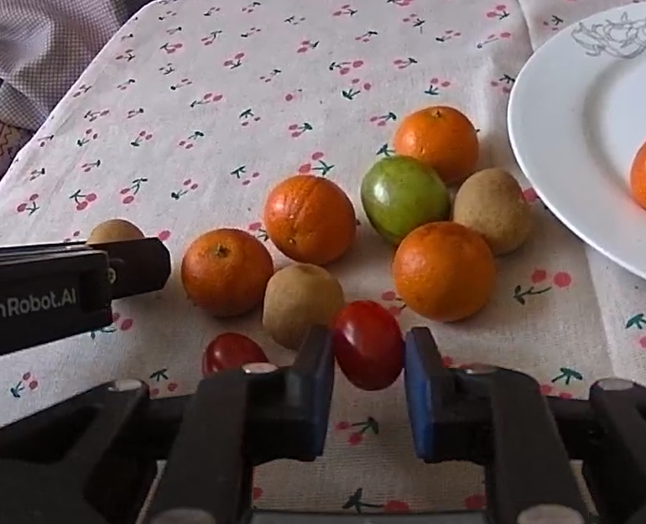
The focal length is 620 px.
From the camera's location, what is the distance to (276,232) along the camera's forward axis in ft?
0.713

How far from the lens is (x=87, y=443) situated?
0.076 metres

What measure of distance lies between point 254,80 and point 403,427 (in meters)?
0.226

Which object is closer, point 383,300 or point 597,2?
point 383,300

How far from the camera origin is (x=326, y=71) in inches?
12.50

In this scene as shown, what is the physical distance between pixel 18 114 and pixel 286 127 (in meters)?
0.382

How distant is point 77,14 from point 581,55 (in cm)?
49.8

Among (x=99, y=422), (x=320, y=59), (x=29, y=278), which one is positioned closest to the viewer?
(x=99, y=422)

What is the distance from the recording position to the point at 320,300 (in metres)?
0.189

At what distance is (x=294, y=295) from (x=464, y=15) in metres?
0.217

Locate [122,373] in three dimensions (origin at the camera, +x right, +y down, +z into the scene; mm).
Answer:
(-71, 40, 212)

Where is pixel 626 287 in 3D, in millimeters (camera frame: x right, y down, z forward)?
(92, 10, 176)

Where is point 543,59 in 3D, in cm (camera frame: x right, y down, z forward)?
(9.6, -8.7, 25.1)

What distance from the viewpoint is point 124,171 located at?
0.303 m

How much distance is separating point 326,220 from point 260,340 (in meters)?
0.046

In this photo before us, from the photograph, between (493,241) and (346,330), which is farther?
(493,241)

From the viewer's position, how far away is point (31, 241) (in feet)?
0.926

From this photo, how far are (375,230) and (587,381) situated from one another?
0.095 meters

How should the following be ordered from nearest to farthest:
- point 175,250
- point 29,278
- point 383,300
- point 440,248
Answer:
point 29,278 < point 440,248 < point 383,300 < point 175,250

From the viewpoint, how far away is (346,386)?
0.185m

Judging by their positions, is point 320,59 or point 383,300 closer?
point 383,300

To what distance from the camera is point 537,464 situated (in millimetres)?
70

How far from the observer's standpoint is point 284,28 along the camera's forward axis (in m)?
0.370
